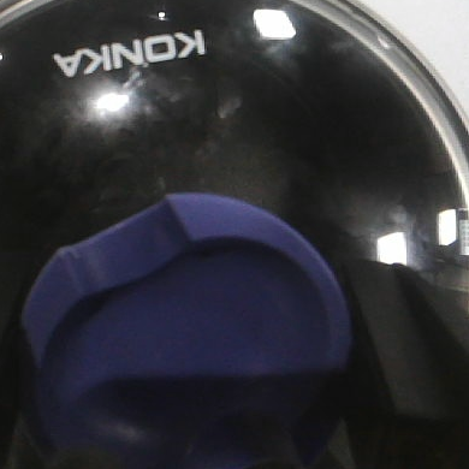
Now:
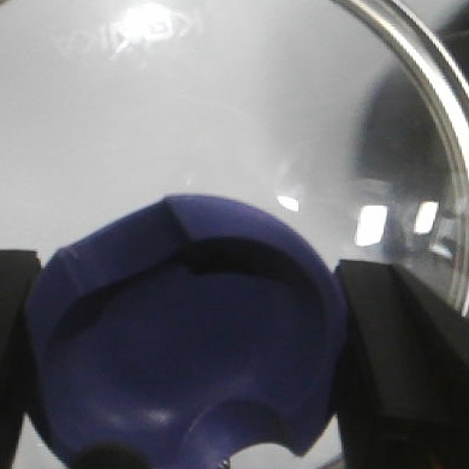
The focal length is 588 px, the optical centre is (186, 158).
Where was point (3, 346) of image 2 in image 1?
on the gripper
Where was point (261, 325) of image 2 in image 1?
moved
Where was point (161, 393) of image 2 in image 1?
moved
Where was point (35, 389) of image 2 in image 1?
on the gripper
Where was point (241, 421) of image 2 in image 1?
on the gripper
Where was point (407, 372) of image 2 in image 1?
on the gripper
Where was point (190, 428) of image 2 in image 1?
moved
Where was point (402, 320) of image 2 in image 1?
on the gripper
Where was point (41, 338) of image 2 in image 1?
on the gripper
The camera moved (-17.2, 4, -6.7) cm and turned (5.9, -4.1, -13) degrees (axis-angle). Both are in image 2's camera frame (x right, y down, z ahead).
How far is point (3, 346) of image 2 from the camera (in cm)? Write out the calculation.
Match in image 1: it moves with the camera, so can't triangulate
Estimated depth ≈ 8.5 cm
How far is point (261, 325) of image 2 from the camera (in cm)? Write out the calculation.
Match in image 1: it moved, so can't triangulate
Estimated depth ≈ 9.5 cm
